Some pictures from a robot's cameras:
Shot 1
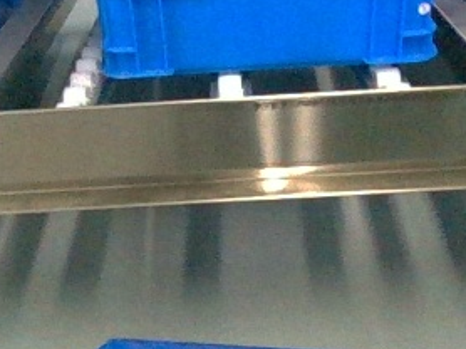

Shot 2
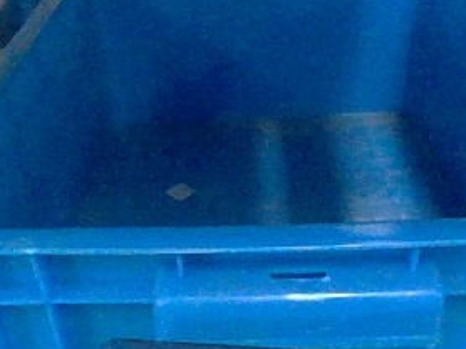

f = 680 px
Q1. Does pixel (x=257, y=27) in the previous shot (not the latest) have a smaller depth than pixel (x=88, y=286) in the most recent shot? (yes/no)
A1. no

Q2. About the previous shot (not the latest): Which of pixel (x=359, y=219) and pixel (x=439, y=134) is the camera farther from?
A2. pixel (x=359, y=219)

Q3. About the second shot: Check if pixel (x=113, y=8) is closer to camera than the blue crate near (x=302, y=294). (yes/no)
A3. no

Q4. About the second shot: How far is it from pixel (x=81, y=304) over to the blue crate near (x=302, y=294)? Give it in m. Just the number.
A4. 0.084

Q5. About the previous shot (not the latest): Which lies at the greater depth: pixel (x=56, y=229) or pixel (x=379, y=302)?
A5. pixel (x=56, y=229)

